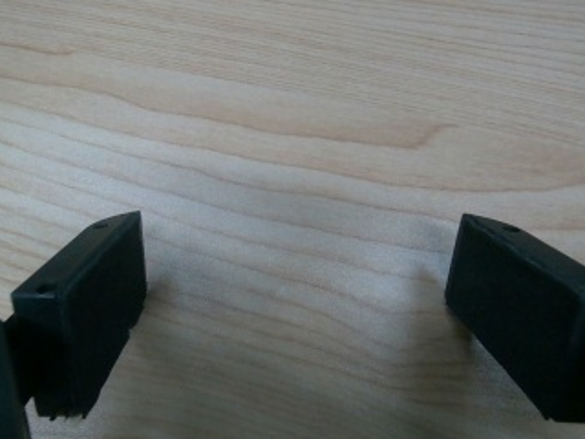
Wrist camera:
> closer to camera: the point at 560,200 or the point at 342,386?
point at 342,386
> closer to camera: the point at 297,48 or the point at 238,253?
point at 238,253
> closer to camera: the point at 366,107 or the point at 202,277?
point at 202,277
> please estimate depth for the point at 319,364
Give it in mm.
96
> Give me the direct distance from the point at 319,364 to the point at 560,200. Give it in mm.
87
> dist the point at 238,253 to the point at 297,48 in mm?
83
